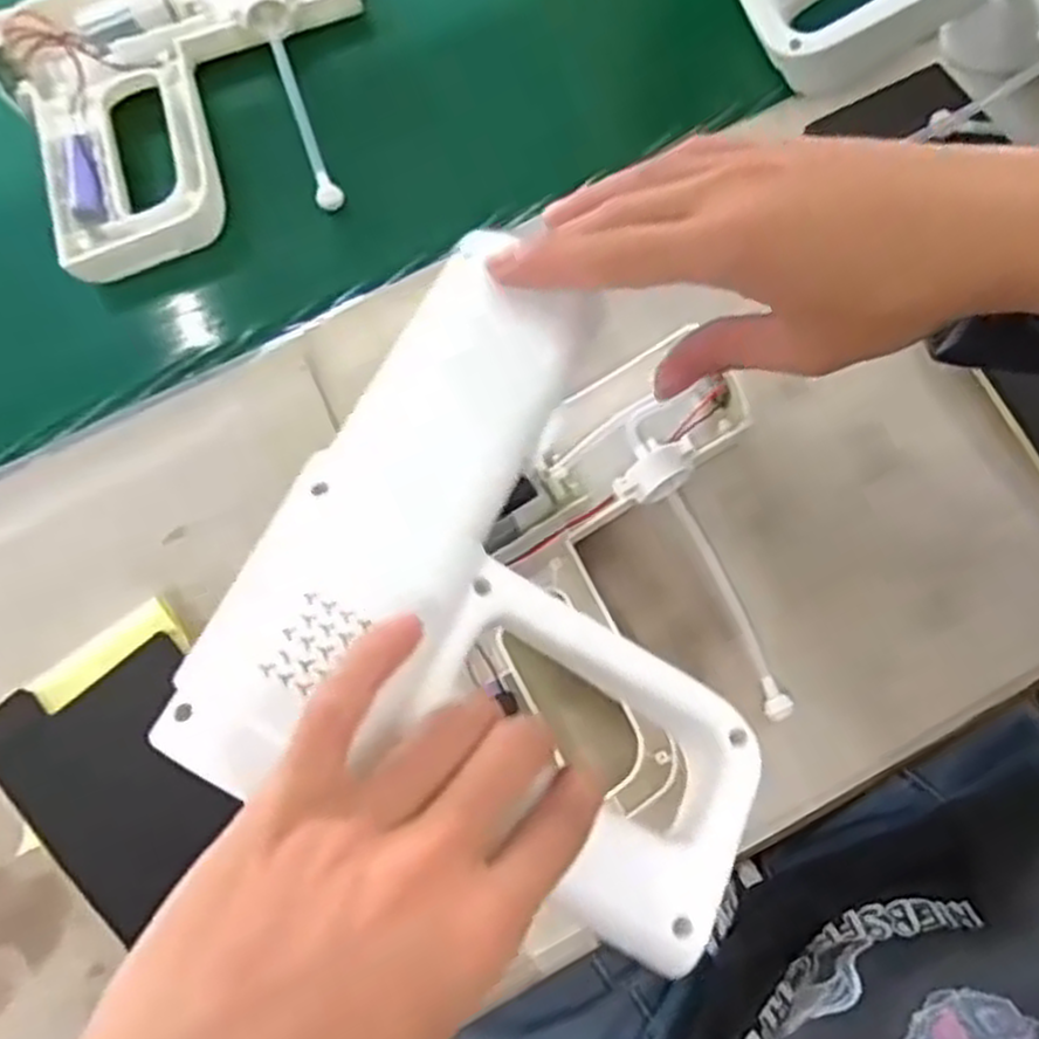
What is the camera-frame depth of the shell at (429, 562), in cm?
29.2
